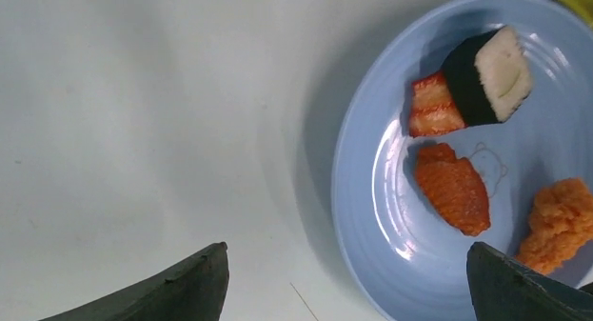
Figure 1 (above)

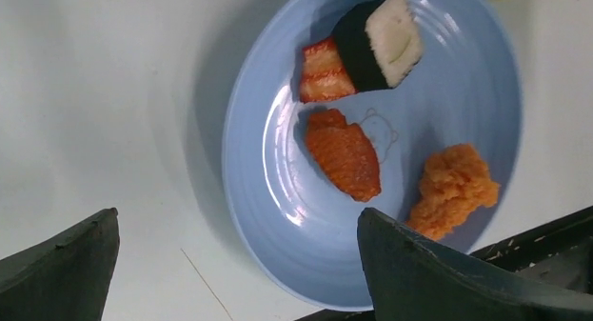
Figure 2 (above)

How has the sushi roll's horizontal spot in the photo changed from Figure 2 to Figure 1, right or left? right
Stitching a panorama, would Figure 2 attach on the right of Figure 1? yes
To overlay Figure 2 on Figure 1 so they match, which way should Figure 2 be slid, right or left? right
